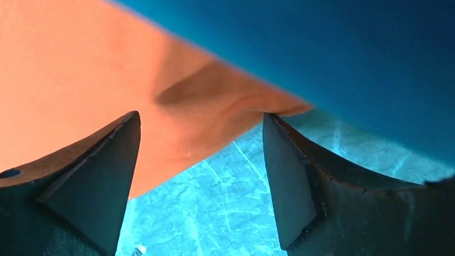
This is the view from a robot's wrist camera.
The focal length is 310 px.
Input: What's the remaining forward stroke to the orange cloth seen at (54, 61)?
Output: 3.7 cm
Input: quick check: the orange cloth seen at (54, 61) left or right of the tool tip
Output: left
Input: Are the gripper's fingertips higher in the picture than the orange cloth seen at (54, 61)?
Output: no
